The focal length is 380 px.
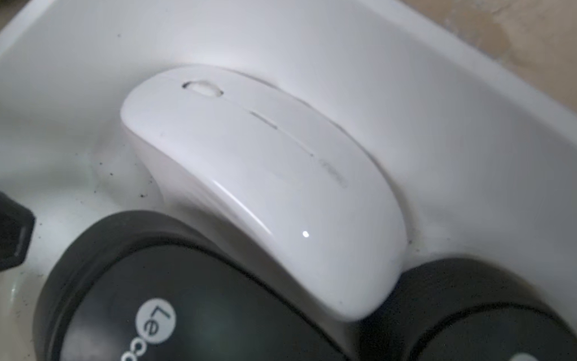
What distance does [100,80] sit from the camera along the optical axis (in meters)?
0.124

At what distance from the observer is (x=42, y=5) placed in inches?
3.96

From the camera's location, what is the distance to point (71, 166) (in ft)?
0.422

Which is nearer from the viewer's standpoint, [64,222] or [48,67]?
[48,67]

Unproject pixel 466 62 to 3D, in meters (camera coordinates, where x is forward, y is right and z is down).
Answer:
(0.112, 0.041, -0.026)

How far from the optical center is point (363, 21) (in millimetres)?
115

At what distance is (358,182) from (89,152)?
9.7 centimetres

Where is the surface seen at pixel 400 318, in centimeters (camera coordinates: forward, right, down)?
(12.8, 3.2, 4.0)

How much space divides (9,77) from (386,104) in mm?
113

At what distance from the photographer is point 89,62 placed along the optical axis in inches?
4.64

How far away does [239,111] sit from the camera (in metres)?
0.128

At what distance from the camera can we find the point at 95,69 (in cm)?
12.1

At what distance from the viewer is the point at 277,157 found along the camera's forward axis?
12.4 centimetres

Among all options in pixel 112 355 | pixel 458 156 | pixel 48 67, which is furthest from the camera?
pixel 458 156

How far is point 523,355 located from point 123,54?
0.147 meters

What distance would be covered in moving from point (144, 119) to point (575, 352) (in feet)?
0.454

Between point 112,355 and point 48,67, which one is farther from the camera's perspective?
point 48,67

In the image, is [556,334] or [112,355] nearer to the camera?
[112,355]

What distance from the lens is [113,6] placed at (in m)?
0.114

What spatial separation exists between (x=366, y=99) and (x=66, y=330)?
10.5 centimetres

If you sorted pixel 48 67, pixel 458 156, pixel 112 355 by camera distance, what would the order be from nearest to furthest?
1. pixel 112 355
2. pixel 48 67
3. pixel 458 156

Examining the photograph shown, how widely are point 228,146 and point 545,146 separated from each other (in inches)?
3.14

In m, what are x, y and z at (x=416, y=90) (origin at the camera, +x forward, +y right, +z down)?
(0.121, 0.033, -0.022)
